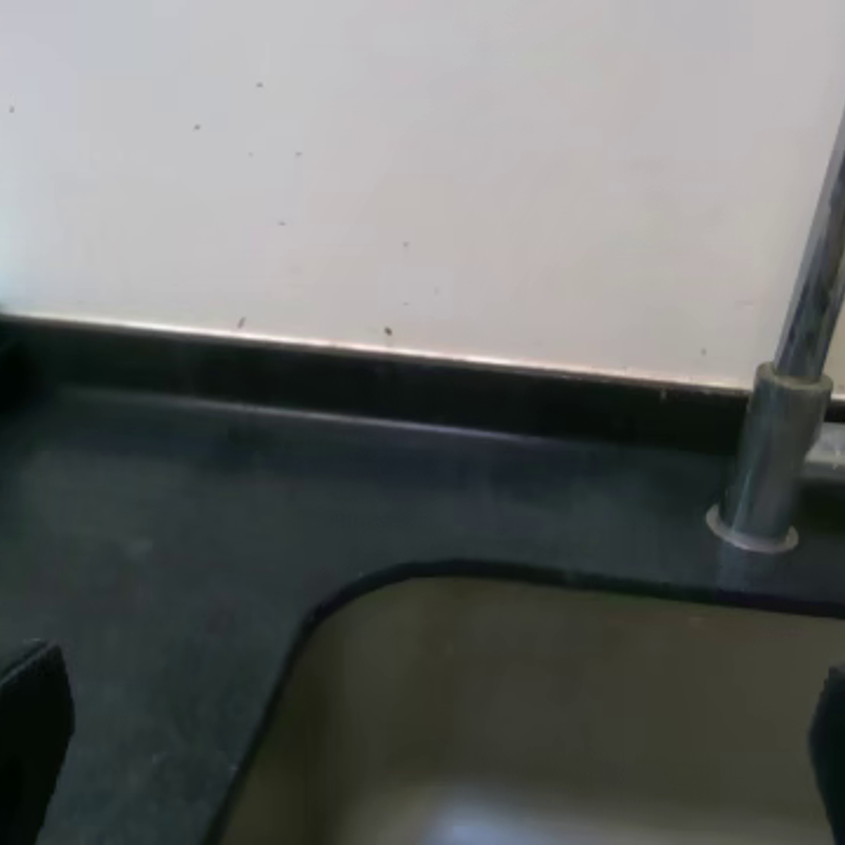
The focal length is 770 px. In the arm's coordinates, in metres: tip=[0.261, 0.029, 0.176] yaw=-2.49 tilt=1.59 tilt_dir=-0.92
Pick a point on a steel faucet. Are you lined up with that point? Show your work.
Steel faucet: at (825, 259)
Going straight down, the gripper lands: below the picture
Gap right in the picture: about 0.166 m
Gap up in the picture: about 0.276 m
Picture right, in the arm's axes = (cos(yaw), sin(yaw)) = (cos(-2.49), sin(-2.49)) = (-0.795, -0.606)
Picture up, in the arm's axes = (-sin(yaw), cos(yaw)) = (0.606, -0.795)
Move = gap right * picture right + gap up * picture up = 0.166 * (-0.795, -0.606) + 0.276 * (0.606, -0.795) = (0.035, -0.320) m
Goal = tip + move = (0.261, 0.029) + (0.035, -0.320) = (0.296, -0.291) m
Distance to move = sqrt(0.035^2 + (-0.320)^2) = 0.322 m
Lined up (within 0.02 m)? 0.322 >= 0.02, so no
